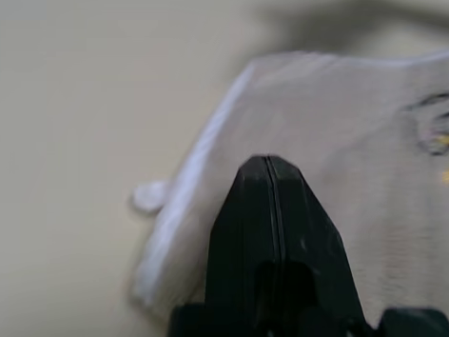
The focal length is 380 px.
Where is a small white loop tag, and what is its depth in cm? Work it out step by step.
Pixel: (150, 197)
Endpoints: (130, 197), (165, 197)
Span in pixels = 165 - 130 = 35 px
Actual span ≈ 1.8 cm
Distance from the camera = focal length · actual span / span in pixels = 380 · 1.8 / 35 = 19.5 cm
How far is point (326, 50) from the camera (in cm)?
31.2
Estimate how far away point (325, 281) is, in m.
0.078
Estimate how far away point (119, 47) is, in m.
0.290
